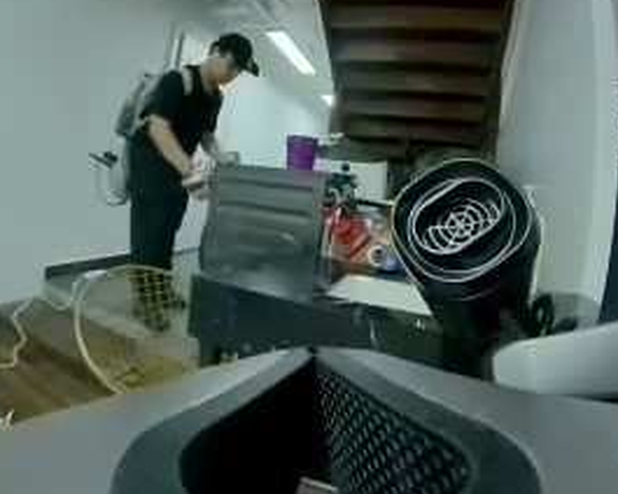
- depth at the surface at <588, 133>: 3.6ft.
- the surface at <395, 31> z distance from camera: 6.8ft.
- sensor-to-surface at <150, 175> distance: 5.6ft.
